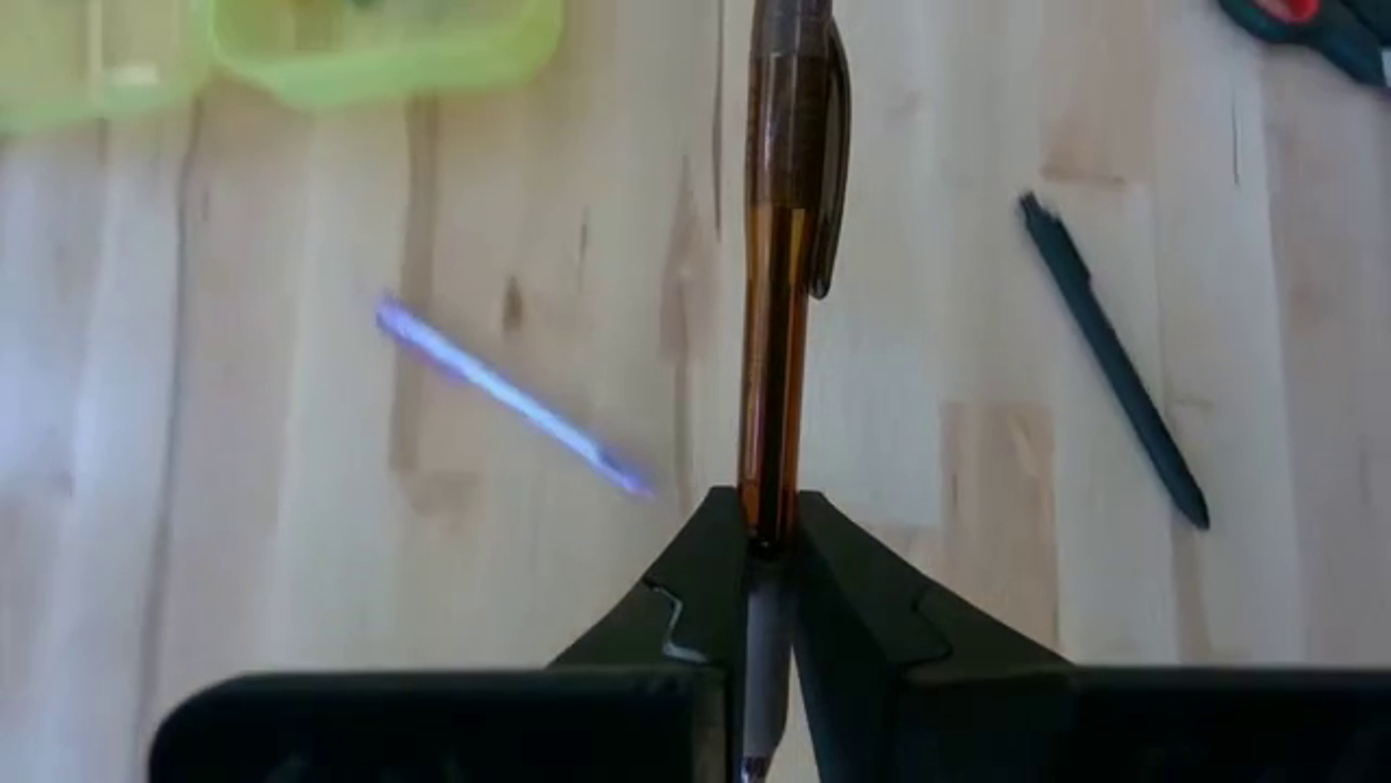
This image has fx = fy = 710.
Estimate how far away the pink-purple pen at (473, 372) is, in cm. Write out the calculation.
Real size ≈ 13.4 cm
Edges: (376, 305), (648, 493)
Size in pixels = sqrt((648 - 376)^2 + (493 - 305)^2) = 331 px
Depth = focal length * real size / size in pixels = 710 * 13.4 / 331 = 28.7 cm
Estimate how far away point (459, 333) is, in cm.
28.6
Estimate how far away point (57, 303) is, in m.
0.294
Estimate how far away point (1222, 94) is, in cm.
28.5
